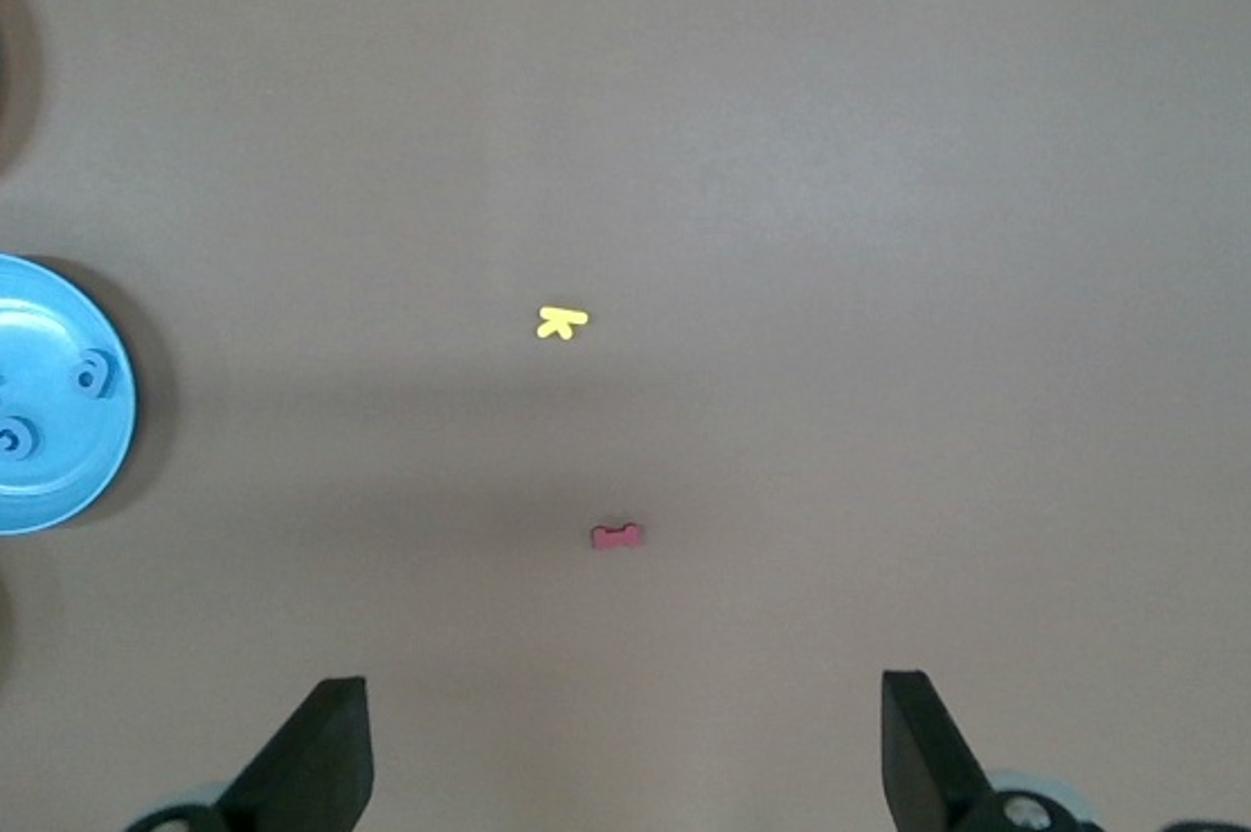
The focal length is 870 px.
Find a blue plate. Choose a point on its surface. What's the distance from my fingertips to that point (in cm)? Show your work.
Where the fingertips would meet: at (624, 689), depth ≈ 16.4 cm
Blue plate: at (43, 369), depth ≈ 61.1 cm
Ahead = object depth - fingertip depth = 61.1 - 16.4 = 44.7 cm
Right of the fingertips ≈ -44.2 cm
Down from the fingertips ≈ -6.2 cm
Total distance = √(ahead² + right² + down²) = √(44.7² + (-44.2)² + (-6.2)²) = 63.2 cm
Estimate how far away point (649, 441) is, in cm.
63.3
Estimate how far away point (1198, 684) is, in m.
0.667
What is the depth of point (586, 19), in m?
0.594
